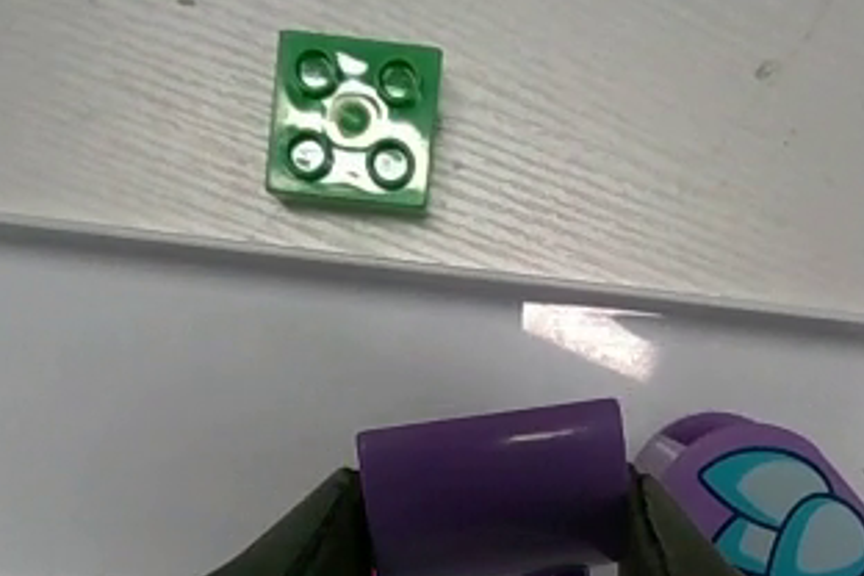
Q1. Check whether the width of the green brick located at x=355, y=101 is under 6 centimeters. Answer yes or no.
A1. Yes.

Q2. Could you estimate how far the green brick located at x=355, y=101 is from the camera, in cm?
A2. 20.9 centimeters.

